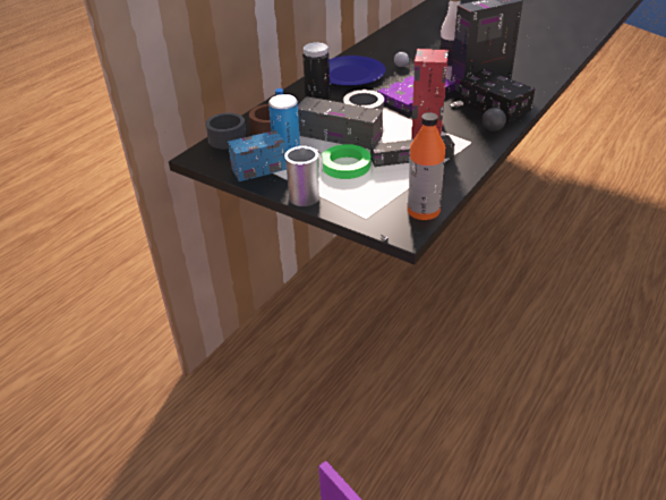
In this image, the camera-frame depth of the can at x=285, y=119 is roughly 150 centimetres.
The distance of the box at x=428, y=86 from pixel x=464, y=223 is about 132 centimetres.
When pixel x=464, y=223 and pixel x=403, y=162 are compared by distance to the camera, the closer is pixel x=403, y=162.
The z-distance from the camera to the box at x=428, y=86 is 147 centimetres.
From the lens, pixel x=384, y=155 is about 148 centimetres away.
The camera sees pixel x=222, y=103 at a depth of 183 centimetres.
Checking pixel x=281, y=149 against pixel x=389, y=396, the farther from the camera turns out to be pixel x=389, y=396.
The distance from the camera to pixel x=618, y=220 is 271 centimetres.
